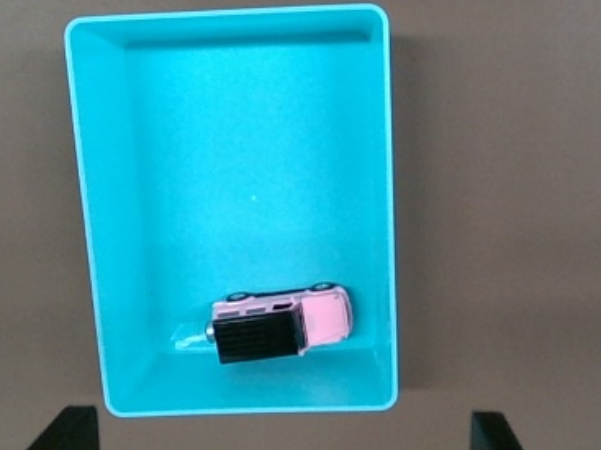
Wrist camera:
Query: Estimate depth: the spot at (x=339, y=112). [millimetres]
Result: 565 mm
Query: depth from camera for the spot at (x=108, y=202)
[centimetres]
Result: 54.9 cm
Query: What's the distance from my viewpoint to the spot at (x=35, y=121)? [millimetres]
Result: 589 mm
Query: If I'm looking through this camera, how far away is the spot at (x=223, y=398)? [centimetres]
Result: 54.1 cm
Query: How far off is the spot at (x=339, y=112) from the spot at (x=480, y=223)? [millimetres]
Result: 165 mm
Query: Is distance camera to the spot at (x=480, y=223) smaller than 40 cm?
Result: No
